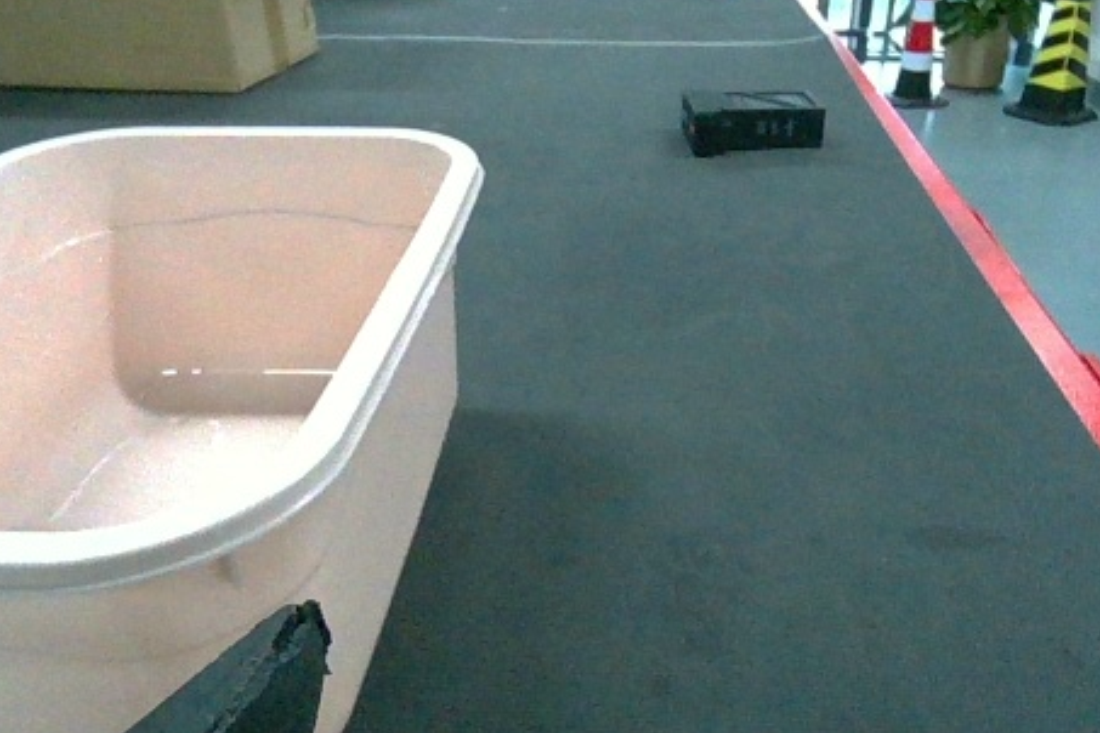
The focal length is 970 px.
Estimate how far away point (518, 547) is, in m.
0.451
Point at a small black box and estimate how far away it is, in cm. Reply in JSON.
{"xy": [719, 122], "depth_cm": 97.1}
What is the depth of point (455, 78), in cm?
125.0
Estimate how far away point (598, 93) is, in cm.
119.2
